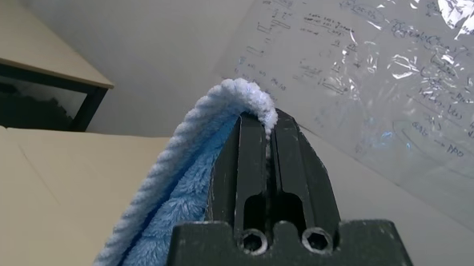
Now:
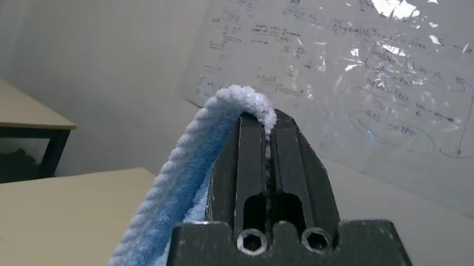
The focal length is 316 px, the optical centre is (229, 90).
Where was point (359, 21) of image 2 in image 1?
[422, 26]
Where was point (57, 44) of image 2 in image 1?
[102, 2]
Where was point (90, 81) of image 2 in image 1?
[129, 44]
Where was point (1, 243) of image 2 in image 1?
[40, 188]
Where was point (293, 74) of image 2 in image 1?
[340, 71]
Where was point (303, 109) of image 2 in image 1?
[344, 108]
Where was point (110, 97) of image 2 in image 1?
[146, 63]
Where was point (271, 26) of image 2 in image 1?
[325, 17]
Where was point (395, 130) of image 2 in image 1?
[440, 147]
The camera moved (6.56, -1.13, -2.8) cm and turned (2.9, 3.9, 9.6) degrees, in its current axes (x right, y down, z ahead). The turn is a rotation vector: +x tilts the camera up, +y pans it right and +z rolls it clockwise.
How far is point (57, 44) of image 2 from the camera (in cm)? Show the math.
Match in image 1: (102, 2)
Lens distortion: small
With the camera's turn undone = (102, 2) rotated by (-2.9, -3.9, -9.6) degrees = (66, 41)
Parallax in x = 66 - 57 = 9 px, too small to triangulate
Depth ≈ 173.8 cm
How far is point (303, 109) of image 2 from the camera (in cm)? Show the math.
Match in image 1: (344, 108)
Lens distortion: small
With the camera's turn undone = (344, 108) rotated by (-2.9, -3.9, -9.6) degrees = (323, 106)
Parallax in x = 323 - 303 = 20 px
Pixels from centre = 323 - 229 = 94 px
Depth = (focal length · move right - pixels from centre · move ahead) / parallax = (316 · 6.56 - 94 · (-2.8)) / 20 = (2072.96 - (-263.2)) / 20 = 2336.16 / 20 = 116.8 cm
